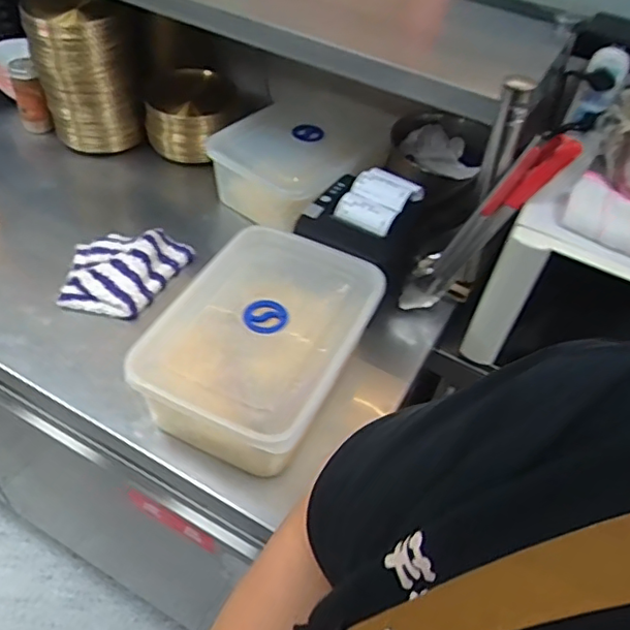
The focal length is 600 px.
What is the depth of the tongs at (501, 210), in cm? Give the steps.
Edges: (568, 135), (399, 308)
Real span ≈ 33.1 cm
Span in pixels = sqrt((568 - 399)^2 + (308 - 135)^2) = 242 px
Distance from the camera = focal length * real span / span in pixels = 600 * 33.1 / 242 = 82.1 cm
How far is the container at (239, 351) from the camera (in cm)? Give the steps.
Edges: (304, 238), (187, 444)
Real span ≈ 29.5 cm
Span in pixels = sqrt((304 - 187)^2 + (444 - 238)^2) = 237 px
Distance from the camera = focal length * real span / span in pixels = 600 * 29.5 / 237 = 74.7 cm
